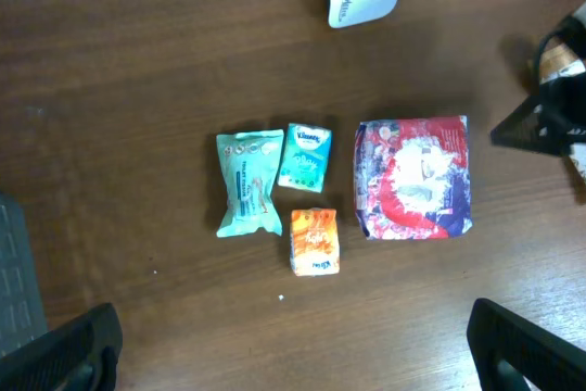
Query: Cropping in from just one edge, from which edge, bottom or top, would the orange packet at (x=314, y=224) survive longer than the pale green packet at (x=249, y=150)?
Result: Top
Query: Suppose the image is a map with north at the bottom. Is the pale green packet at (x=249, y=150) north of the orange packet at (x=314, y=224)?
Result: No
